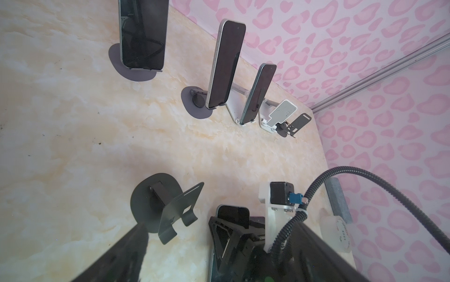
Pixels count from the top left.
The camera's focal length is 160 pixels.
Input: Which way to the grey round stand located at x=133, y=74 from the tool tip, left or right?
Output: left
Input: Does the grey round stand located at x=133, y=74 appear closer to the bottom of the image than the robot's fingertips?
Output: no
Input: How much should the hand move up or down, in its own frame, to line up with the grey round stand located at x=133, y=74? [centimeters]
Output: 5.6 cm up
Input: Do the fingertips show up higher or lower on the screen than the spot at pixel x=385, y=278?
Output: higher
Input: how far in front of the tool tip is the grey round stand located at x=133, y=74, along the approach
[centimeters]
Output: 26.8 cm
